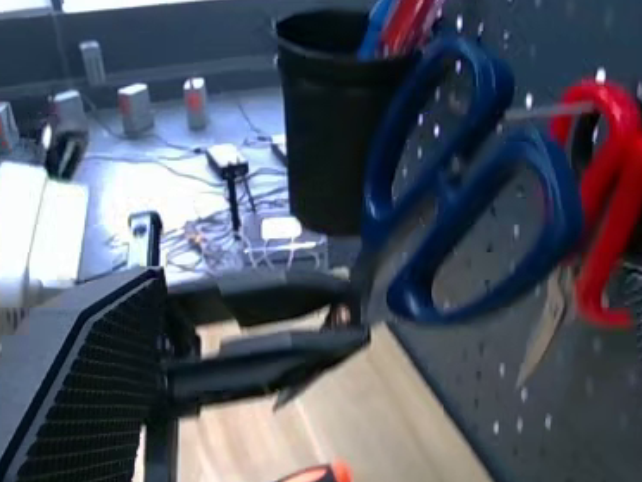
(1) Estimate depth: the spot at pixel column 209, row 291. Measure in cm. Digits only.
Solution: 27.4
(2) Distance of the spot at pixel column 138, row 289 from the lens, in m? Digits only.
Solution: 0.093
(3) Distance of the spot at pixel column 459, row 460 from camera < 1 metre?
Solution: Yes
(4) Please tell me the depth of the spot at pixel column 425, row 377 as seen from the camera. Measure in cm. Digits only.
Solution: 55.4
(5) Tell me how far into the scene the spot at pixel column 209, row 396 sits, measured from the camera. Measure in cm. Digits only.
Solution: 26.1
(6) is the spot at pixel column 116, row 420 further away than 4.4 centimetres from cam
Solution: Yes
